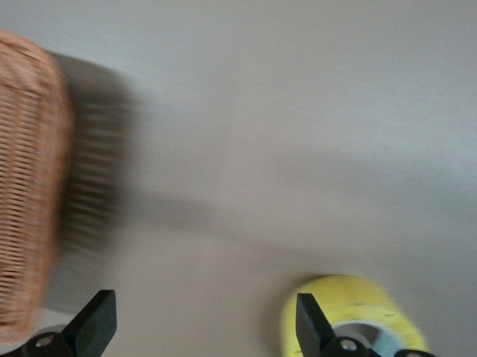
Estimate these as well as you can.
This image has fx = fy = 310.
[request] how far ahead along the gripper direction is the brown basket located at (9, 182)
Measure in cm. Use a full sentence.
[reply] Along the tool axis, the brown basket located at (9, 182) sits beyond the tool tip by 10.6 centimetres.
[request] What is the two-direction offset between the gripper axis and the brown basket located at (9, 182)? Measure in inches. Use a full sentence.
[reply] To line the gripper up with the brown basket located at (9, 182) in its own frame, it should move 7.0 inches left and 2.5 inches up.
